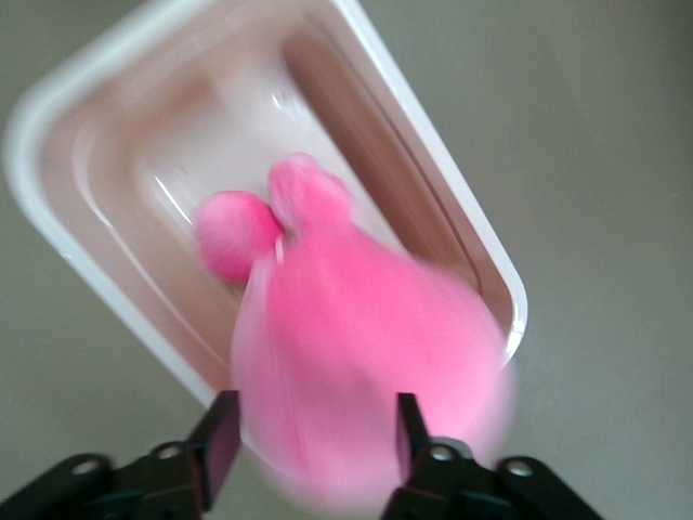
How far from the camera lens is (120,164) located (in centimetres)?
36.8

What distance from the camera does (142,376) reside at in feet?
1.40

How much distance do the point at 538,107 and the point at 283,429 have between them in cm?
40.0

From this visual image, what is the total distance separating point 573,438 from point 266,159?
504 millimetres

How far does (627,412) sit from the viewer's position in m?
0.53

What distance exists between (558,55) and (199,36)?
1.110 feet

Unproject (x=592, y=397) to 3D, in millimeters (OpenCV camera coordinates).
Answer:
(305, 169, 520)

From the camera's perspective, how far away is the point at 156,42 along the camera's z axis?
0.29 m

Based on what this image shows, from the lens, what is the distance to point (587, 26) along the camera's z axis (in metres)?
0.41

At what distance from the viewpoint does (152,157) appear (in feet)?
1.24

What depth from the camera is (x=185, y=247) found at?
1.291 ft

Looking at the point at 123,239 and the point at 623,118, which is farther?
the point at 623,118

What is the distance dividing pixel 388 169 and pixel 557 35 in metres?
0.21

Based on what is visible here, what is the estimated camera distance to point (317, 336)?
0.663 feet

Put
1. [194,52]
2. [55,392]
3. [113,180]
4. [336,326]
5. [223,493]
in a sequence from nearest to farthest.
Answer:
1. [336,326]
2. [194,52]
3. [113,180]
4. [55,392]
5. [223,493]

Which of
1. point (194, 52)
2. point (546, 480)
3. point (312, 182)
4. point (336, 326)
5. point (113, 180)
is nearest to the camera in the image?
point (546, 480)

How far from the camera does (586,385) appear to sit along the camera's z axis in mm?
514

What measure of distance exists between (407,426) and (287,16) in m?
0.35

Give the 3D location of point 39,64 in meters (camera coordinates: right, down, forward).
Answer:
(-0.261, -0.166, 0.350)

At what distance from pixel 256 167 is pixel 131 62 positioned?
0.13m

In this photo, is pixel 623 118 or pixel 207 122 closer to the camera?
pixel 207 122

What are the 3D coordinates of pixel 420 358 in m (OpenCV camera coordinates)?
(0.035, 0.048, 0.208)
